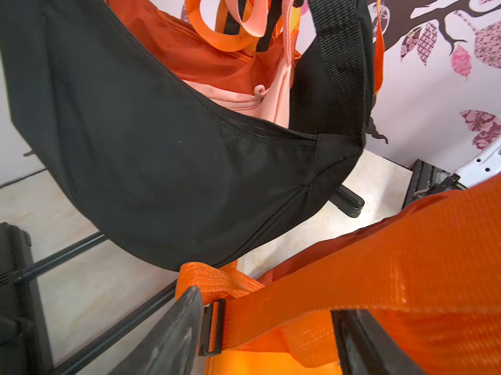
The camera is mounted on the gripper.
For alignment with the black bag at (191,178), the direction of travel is left.
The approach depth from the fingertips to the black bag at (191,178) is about 11.8 centimeters.
